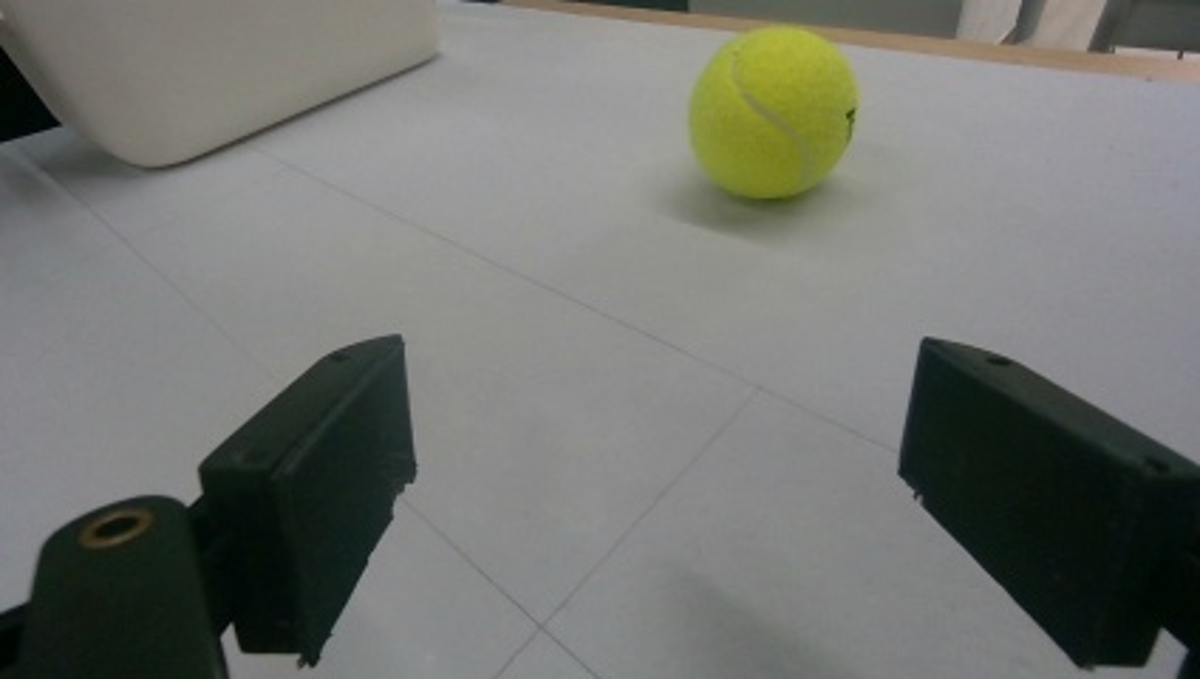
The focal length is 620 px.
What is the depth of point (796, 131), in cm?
22.7
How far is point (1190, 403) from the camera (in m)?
0.17
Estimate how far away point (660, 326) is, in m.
0.21
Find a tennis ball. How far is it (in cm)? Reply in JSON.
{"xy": [776, 91], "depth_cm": 22.4}
